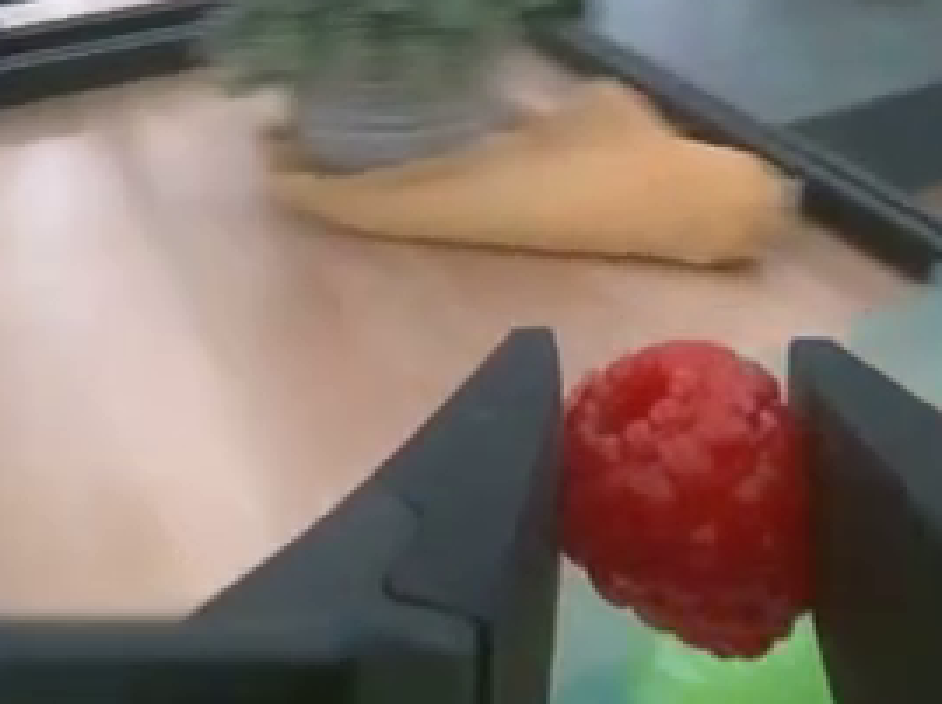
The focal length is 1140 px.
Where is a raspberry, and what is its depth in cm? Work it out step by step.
Pixel: (684, 436)
Opposite edges: (686, 341), (686, 639)
Apparent span = 639 - 341 = 298 px
Real span ≈ 2.5 cm
Distance = focal length · real span / apparent span = 1140 · 2.5 / 298 = 9.6 cm
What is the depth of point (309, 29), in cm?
43.1
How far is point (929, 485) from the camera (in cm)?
7.4
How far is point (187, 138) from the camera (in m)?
0.553
